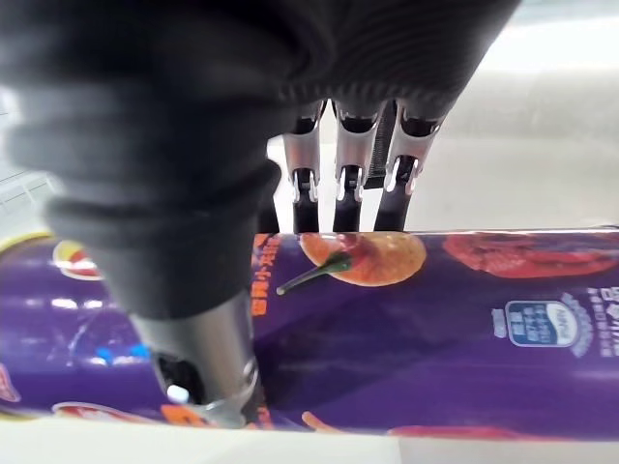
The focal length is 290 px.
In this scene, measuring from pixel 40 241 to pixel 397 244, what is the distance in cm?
13.4

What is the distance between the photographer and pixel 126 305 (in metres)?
0.061

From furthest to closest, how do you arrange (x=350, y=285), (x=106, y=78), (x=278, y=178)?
(x=350, y=285)
(x=278, y=178)
(x=106, y=78)

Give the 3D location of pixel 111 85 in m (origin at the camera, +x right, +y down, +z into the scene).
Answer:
(-0.027, -0.022, 0.041)

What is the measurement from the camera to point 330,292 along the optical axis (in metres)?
0.089

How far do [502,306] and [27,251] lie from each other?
0.161 metres

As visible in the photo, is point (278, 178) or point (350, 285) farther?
point (350, 285)

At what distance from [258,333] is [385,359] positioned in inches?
1.45

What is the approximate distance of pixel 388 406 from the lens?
8.2cm

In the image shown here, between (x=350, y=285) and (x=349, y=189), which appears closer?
(x=350, y=285)

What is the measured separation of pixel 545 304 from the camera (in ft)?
0.266

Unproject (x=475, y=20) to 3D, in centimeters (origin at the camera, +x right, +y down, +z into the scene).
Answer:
(3.2, -4.2, 5.4)

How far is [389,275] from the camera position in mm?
91

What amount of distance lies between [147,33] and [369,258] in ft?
0.257

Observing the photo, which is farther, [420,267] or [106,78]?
[420,267]

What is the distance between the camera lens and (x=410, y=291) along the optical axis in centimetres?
8.7

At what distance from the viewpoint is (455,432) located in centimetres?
8.4

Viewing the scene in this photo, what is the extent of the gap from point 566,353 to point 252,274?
0.297 feet

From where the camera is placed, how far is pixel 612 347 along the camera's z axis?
2.98 inches

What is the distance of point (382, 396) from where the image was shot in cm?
8.2

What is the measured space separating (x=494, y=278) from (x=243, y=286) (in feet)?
0.241

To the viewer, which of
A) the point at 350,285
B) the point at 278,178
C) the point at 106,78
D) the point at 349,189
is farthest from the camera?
the point at 349,189

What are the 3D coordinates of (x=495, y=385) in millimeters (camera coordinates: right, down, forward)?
(52, 38, 78)
